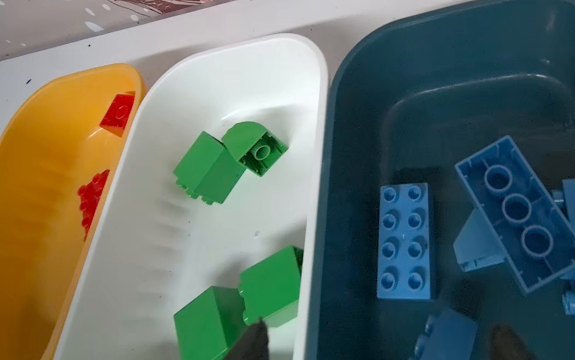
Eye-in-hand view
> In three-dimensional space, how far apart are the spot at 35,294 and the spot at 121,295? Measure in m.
Approximately 0.156 metres.
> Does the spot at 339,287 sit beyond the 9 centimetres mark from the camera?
yep
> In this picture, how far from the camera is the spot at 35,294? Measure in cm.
Roughly 40.6 centimetres.
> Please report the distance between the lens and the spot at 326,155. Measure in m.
Looks like 0.212 metres.
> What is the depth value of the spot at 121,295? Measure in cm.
It's about 29.5 centimetres away.
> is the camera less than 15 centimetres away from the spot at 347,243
nope
